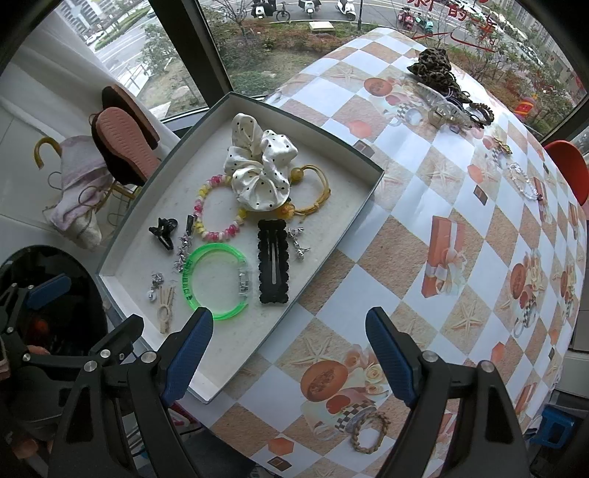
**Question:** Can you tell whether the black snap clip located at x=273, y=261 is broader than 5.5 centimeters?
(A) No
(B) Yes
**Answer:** (A)

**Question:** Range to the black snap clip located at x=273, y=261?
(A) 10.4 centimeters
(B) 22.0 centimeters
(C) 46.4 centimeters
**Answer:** (B)

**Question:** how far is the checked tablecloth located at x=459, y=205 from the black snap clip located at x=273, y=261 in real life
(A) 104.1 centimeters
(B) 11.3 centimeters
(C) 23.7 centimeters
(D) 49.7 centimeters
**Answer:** (C)

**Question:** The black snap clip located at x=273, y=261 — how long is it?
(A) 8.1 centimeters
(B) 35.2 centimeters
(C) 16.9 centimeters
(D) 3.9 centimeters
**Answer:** (A)

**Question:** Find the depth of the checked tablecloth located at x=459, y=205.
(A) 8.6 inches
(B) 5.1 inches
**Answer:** (A)

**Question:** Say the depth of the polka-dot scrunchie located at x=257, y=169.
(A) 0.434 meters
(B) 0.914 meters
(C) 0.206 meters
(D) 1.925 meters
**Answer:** (C)

